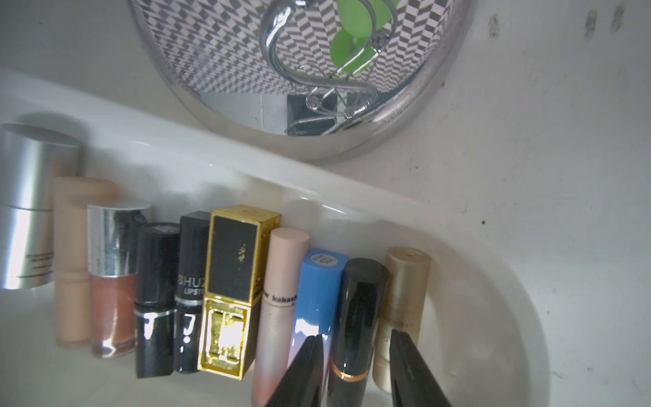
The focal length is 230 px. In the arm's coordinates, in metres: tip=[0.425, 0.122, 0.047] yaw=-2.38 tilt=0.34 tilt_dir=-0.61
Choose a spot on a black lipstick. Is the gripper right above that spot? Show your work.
Black lipstick: at (362, 299)
Going straight down, the gripper lands at: (354, 330)
Error right in the picture ~ 0.004 m
Error up in the picture ~ 0.014 m
Picture right, in the arm's axes = (cos(yaw), sin(yaw)) = (cos(-2.38), sin(-2.38)) = (-0.724, -0.690)
Picture up, in the arm's axes = (-sin(yaw), cos(yaw)) = (0.690, -0.724)
Move = error right * picture right + error up * picture up = 0.004 * (-0.724, -0.690) + 0.014 * (0.690, -0.724) = (0.007, -0.013) m
New position = tip + move = (0.425, 0.122) + (0.007, -0.013) = (0.432, 0.109) m
Distance to move = sqrt(0.007**2 + (-0.013)**2) = 0.015 m
Lined up (within 0.02 m)? 0.015 < 0.02, so yes
